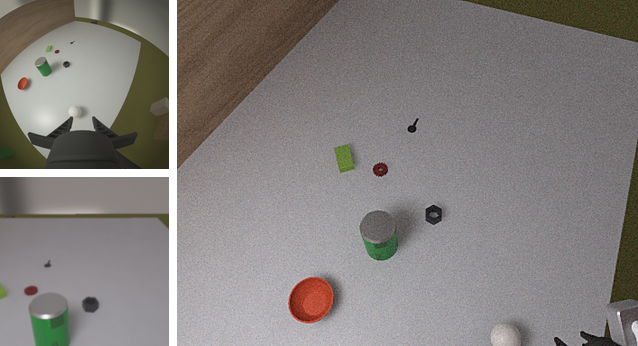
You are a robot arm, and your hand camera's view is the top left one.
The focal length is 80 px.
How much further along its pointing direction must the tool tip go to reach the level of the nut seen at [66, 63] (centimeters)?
37.1 cm.
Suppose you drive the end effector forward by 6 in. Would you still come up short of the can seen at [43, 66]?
Yes.
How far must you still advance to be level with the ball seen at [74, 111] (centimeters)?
16.0 cm.
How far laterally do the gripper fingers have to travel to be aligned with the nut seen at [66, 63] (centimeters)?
10.9 cm to the left.
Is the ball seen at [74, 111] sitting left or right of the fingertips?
Left.
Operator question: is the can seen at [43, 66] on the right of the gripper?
No.
